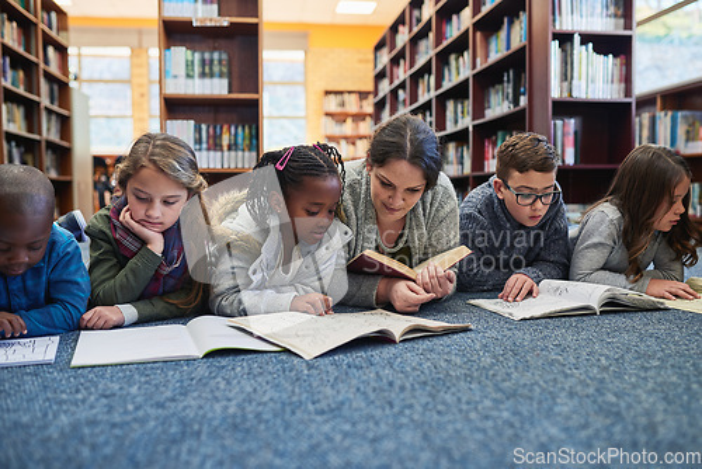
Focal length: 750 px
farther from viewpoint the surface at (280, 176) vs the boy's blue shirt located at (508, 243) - the boy's blue shirt located at (508, 243)
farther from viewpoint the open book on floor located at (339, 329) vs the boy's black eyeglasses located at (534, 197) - the boy's black eyeglasses
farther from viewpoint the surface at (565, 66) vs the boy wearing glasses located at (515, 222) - the surface at (565, 66)
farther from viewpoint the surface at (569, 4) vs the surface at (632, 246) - the surface at (569, 4)
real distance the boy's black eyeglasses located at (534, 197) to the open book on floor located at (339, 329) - 0.63 metres
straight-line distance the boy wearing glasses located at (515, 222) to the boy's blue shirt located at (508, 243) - 0.05 metres
